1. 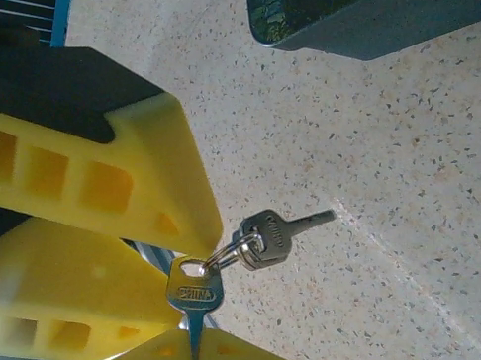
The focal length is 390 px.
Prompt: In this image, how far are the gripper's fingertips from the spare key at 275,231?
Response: 3.8 cm.

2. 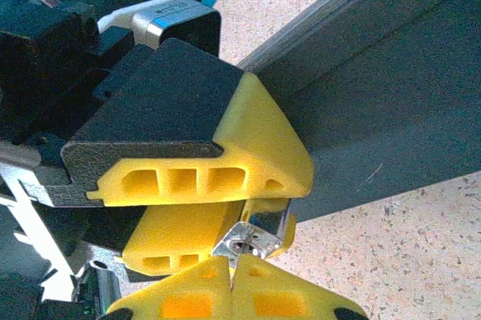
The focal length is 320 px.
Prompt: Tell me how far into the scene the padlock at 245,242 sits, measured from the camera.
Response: 10.2 cm.

